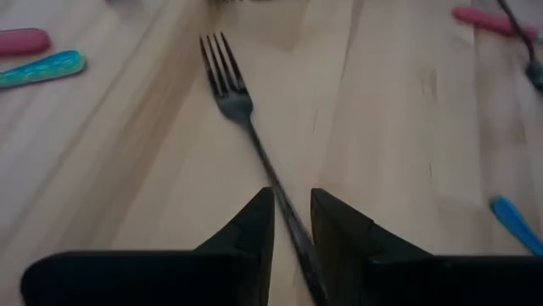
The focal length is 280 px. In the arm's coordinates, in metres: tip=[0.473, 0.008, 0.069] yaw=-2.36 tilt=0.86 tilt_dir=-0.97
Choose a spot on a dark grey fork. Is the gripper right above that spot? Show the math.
Dark grey fork: at (231, 92)
Where the gripper would land: (266, 240)
Offset right in the picture ≈ -0.031 m
Offset up in the picture ≈ 0.102 m
Picture right, in the arm's axes = (cos(yaw), sin(yaw)) = (cos(-2.36), sin(-2.36)) = (-0.710, -0.704)
Picture up, in the arm's axes = (-sin(yaw), cos(yaw)) = (0.704, -0.710)
Move = offset right * picture right + offset up * picture up = -0.031 * (-0.710, -0.704) + 0.102 * (0.704, -0.710) = (0.094, -0.051) m
Target = tip + move = (0.473, 0.008) + (0.094, -0.051) = (0.567, -0.043) m
Length of the move = sqrt(0.094^2 + (-0.051)^2) = 0.107 m
Lined up (within 0.02 m)? 0.107 >= 0.02, so no
